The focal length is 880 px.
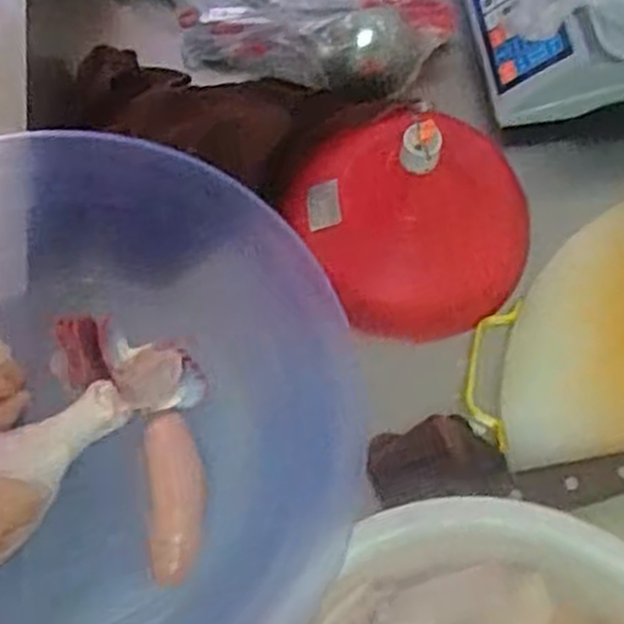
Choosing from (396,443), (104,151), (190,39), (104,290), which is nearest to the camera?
(104,151)

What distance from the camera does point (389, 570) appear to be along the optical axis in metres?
0.595

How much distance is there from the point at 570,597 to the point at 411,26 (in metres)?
0.435

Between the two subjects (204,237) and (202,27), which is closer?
(204,237)

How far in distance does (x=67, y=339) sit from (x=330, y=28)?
331 mm

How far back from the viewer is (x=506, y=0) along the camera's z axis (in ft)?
2.273

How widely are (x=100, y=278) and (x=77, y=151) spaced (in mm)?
93

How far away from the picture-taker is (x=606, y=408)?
0.660m

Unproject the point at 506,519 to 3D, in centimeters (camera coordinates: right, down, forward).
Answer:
(11.9, 12.4, 56.3)

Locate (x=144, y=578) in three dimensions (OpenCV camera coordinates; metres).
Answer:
(-0.095, 0.148, 0.533)

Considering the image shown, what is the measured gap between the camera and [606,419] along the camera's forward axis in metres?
0.658

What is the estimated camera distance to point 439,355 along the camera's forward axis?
714 mm

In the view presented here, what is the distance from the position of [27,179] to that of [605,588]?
426 mm

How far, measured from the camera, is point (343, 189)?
682 millimetres

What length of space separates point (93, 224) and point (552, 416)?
361mm

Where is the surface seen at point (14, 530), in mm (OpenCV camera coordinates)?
(-158, 113, 497)

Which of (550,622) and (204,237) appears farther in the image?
(550,622)

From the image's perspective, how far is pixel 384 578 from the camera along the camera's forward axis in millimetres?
604

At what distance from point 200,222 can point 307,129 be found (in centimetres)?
20.0

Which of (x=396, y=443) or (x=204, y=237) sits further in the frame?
(x=396, y=443)

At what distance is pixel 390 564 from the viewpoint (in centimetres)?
59.0

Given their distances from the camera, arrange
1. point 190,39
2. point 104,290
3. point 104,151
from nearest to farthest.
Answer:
point 104,151 → point 104,290 → point 190,39

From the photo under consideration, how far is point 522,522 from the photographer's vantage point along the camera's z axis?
0.563m
